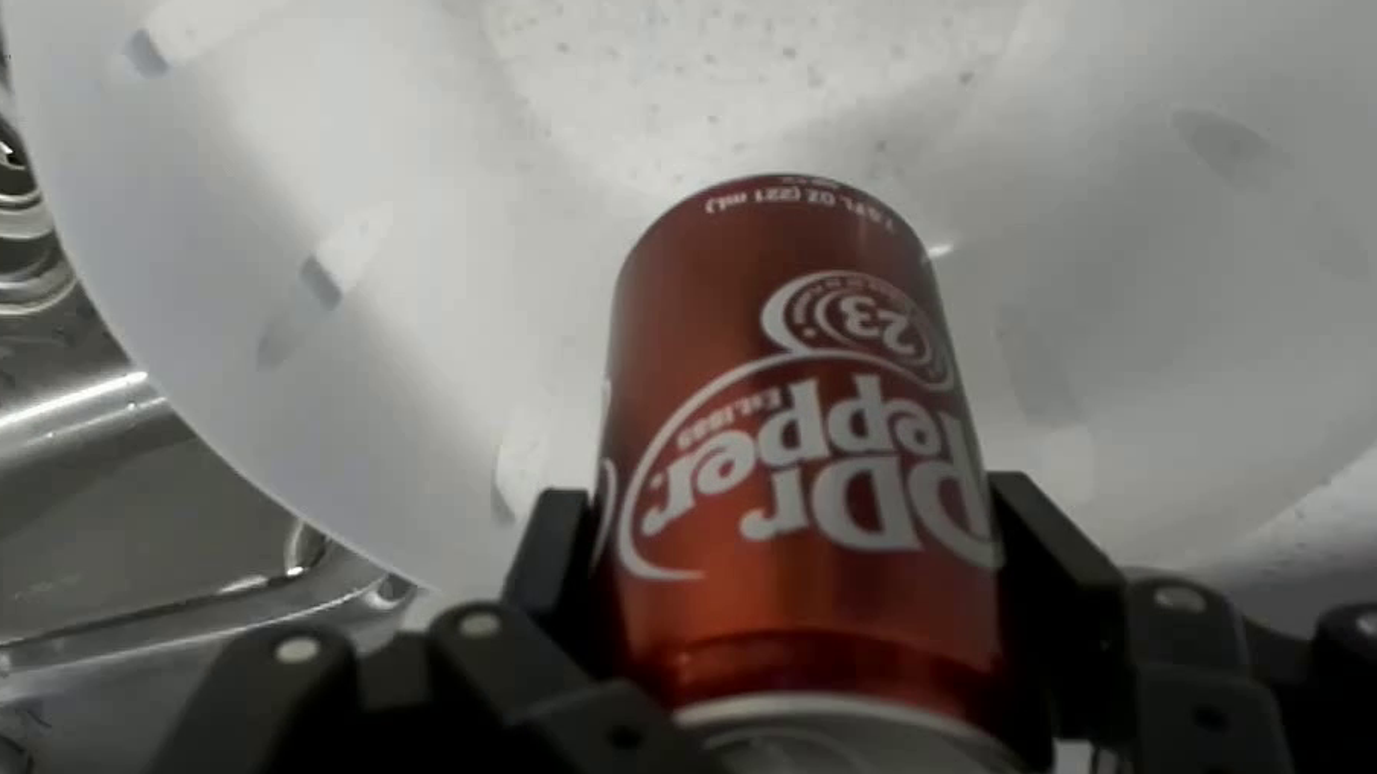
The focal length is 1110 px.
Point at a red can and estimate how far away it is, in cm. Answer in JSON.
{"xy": [797, 544], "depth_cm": 12.9}
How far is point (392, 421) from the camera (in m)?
0.230
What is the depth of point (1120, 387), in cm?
23.2
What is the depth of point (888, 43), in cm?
22.0
